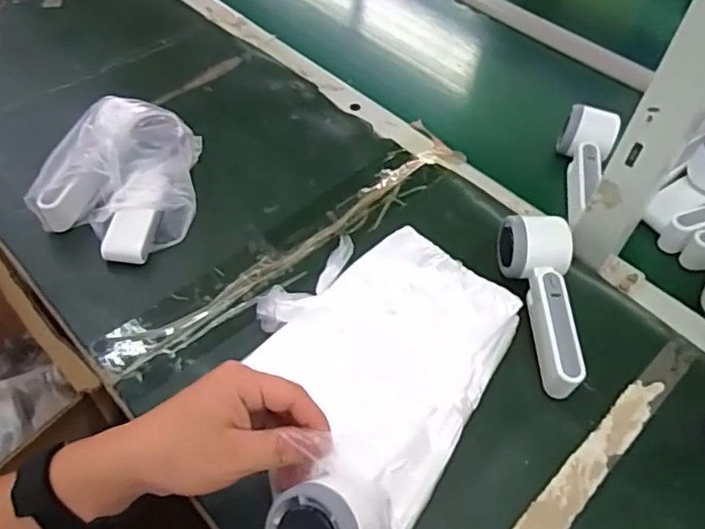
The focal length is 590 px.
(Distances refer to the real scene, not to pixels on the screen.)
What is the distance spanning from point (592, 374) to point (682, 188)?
26.7cm

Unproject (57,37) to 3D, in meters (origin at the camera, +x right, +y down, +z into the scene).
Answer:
(-0.414, -0.318, 0.808)

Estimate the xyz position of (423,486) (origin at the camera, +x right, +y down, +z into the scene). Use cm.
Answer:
(5.1, 15.9, 42.5)

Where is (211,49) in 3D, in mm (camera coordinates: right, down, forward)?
(-193, -293, 793)

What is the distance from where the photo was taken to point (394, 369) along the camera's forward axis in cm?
45.9

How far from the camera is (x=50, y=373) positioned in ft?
3.258

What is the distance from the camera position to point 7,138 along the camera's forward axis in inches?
26.50

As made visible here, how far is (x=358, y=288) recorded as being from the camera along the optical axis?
50.3 centimetres

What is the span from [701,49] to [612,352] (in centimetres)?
25.2

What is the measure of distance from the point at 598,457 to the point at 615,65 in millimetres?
621

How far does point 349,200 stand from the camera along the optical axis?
2.067 ft

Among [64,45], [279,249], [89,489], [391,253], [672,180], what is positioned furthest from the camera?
[64,45]

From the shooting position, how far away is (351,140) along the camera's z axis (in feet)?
2.264

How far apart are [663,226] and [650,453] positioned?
0.827 ft

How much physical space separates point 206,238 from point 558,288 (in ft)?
1.112

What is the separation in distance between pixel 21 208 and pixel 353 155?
36.0cm

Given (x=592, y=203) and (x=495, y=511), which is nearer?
(x=495, y=511)

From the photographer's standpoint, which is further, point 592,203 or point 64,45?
point 64,45

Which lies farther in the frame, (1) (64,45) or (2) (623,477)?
(1) (64,45)

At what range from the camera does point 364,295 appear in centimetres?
49.7

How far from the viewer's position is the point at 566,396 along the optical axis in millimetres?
494

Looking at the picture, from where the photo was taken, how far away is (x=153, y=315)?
1.739 feet

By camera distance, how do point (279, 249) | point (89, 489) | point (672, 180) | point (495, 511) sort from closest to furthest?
point (89, 489), point (495, 511), point (279, 249), point (672, 180)
